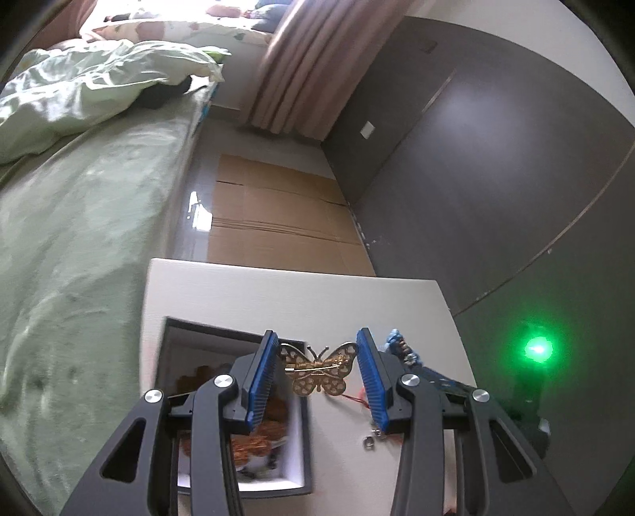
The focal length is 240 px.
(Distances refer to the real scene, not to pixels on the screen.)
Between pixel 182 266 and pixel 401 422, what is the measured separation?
233mm

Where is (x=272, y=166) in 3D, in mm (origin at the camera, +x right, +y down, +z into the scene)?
(-241, -556, 1186)

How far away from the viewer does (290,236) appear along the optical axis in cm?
95.7

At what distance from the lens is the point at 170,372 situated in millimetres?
152

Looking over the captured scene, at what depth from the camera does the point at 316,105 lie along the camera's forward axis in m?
1.239

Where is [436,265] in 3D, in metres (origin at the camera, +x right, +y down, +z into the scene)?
(0.415, -0.024, 0.782)

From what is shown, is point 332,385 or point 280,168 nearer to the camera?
point 332,385

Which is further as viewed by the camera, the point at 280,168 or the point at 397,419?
the point at 280,168

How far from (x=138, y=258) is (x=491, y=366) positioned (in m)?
0.848

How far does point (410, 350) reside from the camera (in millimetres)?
262

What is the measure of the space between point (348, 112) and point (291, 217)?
0.870 metres

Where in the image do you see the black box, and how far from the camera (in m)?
[307,448], 0.131 m

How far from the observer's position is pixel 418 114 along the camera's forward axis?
829 millimetres

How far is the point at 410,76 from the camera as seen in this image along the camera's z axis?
831mm

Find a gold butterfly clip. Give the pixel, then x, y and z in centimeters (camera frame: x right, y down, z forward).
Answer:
(318, 371), at (0.0, 5.9, 13.7)

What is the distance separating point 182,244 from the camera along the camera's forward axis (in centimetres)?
72.1

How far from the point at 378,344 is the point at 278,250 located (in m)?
0.669

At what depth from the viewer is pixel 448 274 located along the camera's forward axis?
0.736 meters

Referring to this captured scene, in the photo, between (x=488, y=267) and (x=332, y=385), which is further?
(x=488, y=267)
